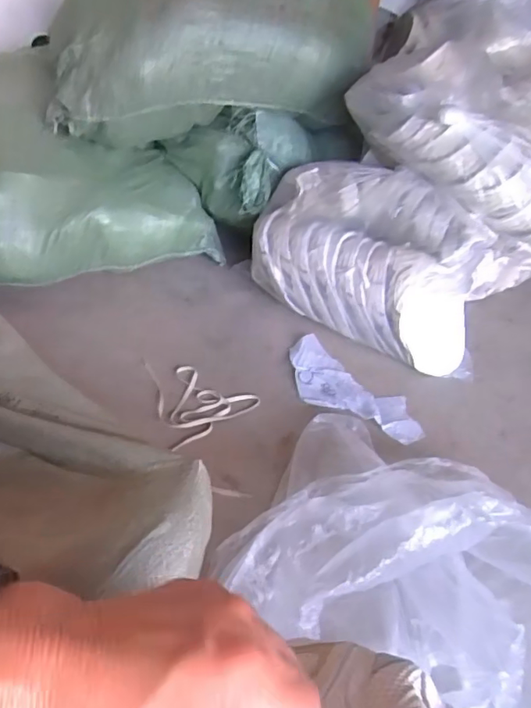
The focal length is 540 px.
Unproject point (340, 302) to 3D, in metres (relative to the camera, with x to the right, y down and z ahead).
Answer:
(0.140, -0.097, 1.018)

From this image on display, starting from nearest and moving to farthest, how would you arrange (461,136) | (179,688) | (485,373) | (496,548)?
(179,688)
(496,548)
(461,136)
(485,373)

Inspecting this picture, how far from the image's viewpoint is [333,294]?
1.020m

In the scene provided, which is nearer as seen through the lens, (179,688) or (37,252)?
(179,688)

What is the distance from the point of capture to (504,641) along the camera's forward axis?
549 millimetres

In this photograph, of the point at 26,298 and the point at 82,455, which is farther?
the point at 26,298

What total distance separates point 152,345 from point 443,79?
72.0cm

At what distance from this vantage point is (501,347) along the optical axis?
42.99 inches

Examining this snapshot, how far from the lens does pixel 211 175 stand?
4.086 ft

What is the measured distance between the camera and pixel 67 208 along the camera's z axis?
1109 mm

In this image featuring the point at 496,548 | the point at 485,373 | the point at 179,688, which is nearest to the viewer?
the point at 179,688

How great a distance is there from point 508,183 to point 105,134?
81.1 centimetres

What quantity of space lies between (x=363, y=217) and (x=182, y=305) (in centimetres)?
43.4

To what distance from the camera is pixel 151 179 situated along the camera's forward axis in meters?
1.201

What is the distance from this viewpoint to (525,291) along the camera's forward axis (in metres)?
1.234

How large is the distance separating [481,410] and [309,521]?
17.82 inches

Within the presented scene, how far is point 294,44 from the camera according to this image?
107.7 centimetres

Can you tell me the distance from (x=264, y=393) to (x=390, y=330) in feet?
0.838

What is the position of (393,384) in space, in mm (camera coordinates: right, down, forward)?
(238, 56, 1013)

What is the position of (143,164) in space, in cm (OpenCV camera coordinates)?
(-28.3, -43.9, 126.1)

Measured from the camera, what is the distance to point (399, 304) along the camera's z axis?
95.1 centimetres

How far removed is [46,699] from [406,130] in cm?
98.0

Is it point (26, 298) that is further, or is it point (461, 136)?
point (26, 298)
